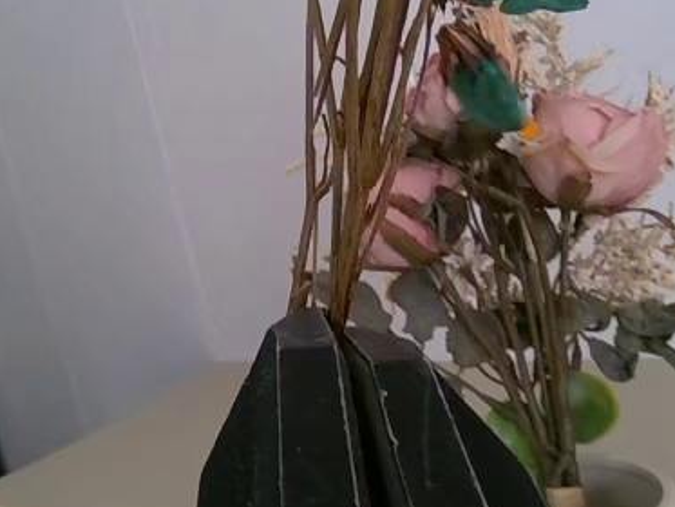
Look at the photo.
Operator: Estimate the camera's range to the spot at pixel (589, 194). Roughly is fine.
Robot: 24 centimetres.
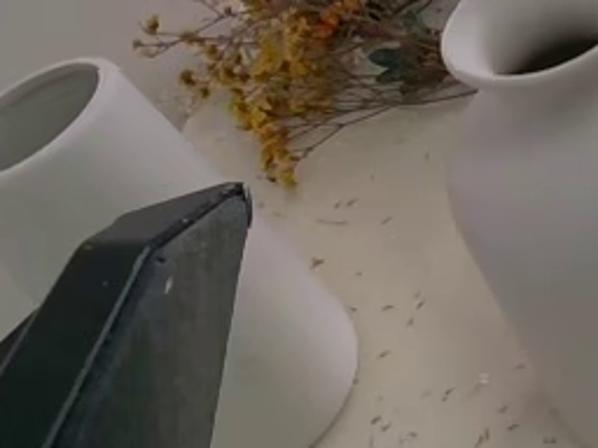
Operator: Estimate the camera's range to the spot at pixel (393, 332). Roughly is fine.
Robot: 31 centimetres.
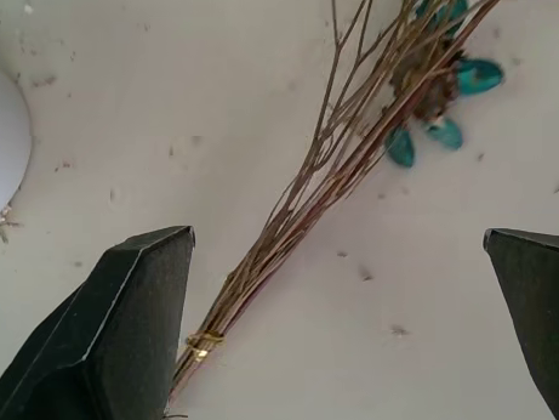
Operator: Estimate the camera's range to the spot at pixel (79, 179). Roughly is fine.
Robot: 18 centimetres.
